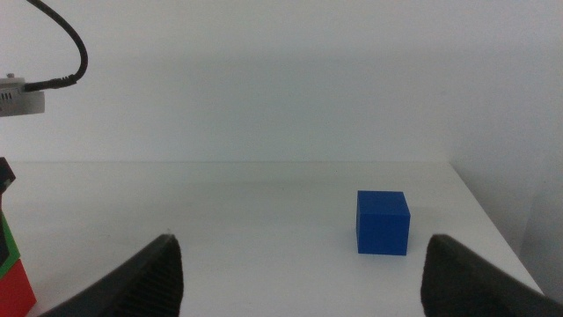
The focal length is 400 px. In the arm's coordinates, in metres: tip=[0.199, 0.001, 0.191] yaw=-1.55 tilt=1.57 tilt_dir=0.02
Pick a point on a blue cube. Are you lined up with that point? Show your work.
Blue cube: at (382, 212)
Going straight down, the gripper lands: below the image
Offset right in the image ≈ 0.094 m
Offset up in the image ≈ 0.268 m
Image right, in the arm's axes = (cos(yaw), sin(yaw)) = (cos(-1.55), sin(-1.55)) = (0.021, -1.000)
Image up, in the arm's axes = (-sin(yaw), cos(yaw)) = (1.000, 0.021)
Move = offset right × image right + offset up × image up = 0.094 × (0.021, -1.000) + 0.268 × (1.000, 0.021) = (0.270, -0.088) m
Target = tip + move = (0.199, 0.001) + (0.270, -0.088) = (0.469, -0.087) m
Length of the move = √(0.270² + (-0.088)²) = 0.284 m
Lined up (within 0.02 m)? 0.284 ≥ 0.02, so no
